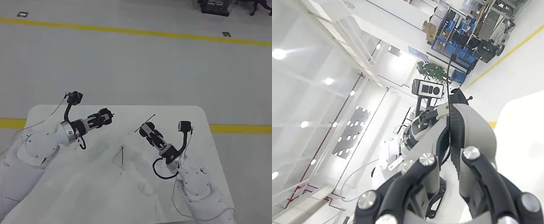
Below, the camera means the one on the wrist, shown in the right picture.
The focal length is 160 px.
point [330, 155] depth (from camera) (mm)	8409
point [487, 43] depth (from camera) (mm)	3478
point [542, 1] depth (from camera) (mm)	2174
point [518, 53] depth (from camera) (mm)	2317
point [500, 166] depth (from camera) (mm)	482
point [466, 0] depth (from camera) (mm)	3867
